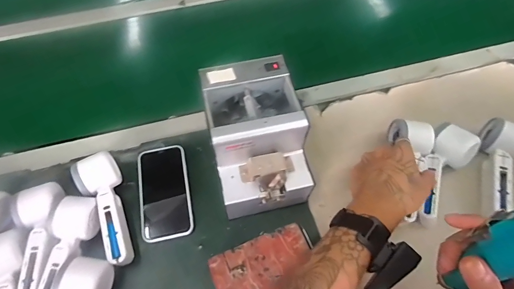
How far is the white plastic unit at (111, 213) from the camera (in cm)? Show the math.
Edge pixels: (86, 156), (131, 262)
Physical size ≈ 16.5 cm
Size in the image = √((131 - 86)² + (262 - 156)²) = 115 px
Focal length ≈ 320 px
Distance from the camera = focal length × physical size / size in the image = 320 × 16.5 / 115 = 45.9 cm
